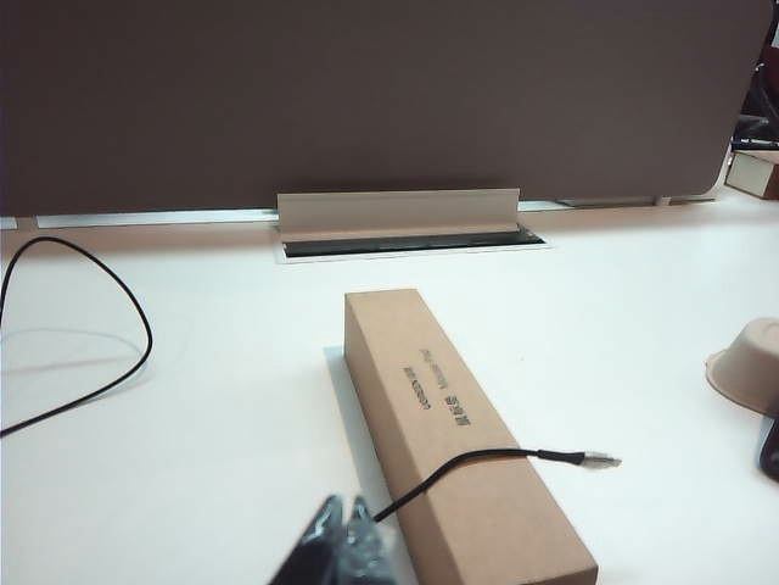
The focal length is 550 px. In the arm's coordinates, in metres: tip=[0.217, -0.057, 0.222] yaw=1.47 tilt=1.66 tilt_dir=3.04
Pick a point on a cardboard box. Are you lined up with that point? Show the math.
Cardboard box: pixel (488, 527)
Spot straight below the gripper: below the picture
Offset right in the picture ≈ 0.056 m
Offset up in the picture ≈ 0.132 m
Picture right, in the arm's axes = (cos(yaw), sin(yaw)) = (cos(1.47), sin(1.47)) = (0.101, 0.995)
Picture up, in the arm's axes = (-sin(yaw), cos(yaw)) = (-0.995, 0.101)
Move = offset right * picture right + offset up * picture up = 0.056 * (0.101, 0.995) + 0.132 * (-0.995, 0.101) = (-0.126, 0.069) m
New position = tip + move = (0.217, -0.057) + (-0.126, 0.069) = (0.091, 0.012) m
Length of the move = sqrt((-0.126)^2 + 0.069^2) = 0.144 m
Lined up (within 0.02 m)? 0.144 >= 0.02, so no
